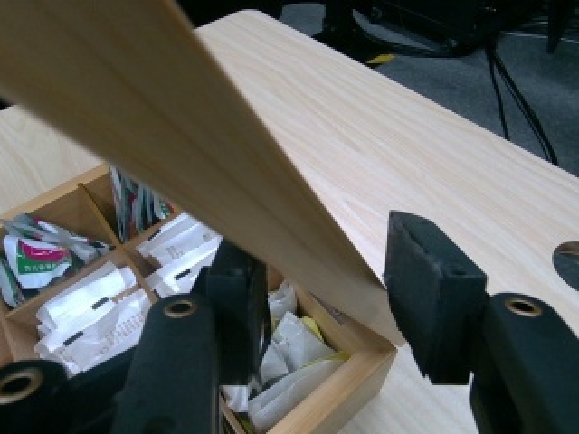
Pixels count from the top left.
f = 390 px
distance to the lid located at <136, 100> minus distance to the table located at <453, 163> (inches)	-12.9
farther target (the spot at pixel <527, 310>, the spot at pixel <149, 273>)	spot at pixel <149, 273>
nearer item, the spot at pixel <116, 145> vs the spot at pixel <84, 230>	spot at pixel <116, 145>
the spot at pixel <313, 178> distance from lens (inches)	14.4
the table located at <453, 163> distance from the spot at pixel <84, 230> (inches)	12.6
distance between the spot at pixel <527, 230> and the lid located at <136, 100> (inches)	13.7
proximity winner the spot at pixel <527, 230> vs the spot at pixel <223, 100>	spot at pixel <223, 100>
